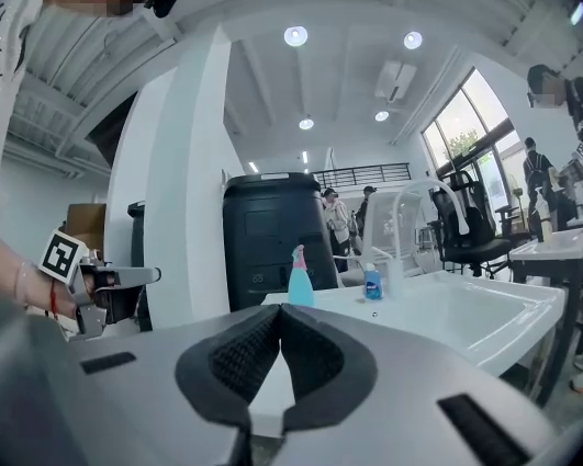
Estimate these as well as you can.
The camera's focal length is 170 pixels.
Input: Does the point at x=299, y=229 or the point at x=334, y=174 sit farther from the camera?
Output: the point at x=334, y=174
Input: distance from camera to the point at x=264, y=298 (m)?
Output: 0.71 m
Input: Tell me if the point at x=279, y=97 is farther away than the point at x=255, y=290. Yes or no?
Output: yes
Input: Find the depth of the point at x=286, y=75. Measure in m.
Output: 3.29 m
Input: Quick one: depth of the point at x=370, y=108 (m)?
Output: 4.25 m
Input: Find the real distance, not the image one, between the point at x=255, y=290 and the point at x=279, y=97. Measure in m.
Output: 5.48 m
